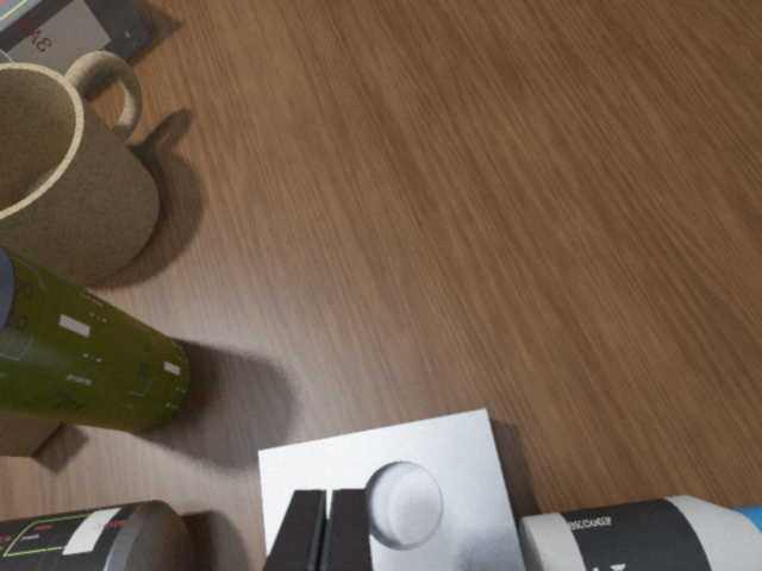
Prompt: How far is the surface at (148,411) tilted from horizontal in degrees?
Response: 90

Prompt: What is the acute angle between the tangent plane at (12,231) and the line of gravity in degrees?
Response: 0

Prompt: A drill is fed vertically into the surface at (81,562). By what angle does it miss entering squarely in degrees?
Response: 31

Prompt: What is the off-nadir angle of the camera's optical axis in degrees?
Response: 21

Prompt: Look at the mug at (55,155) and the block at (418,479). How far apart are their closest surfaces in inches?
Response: 6

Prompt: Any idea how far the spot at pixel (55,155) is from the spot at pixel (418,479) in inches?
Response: 12

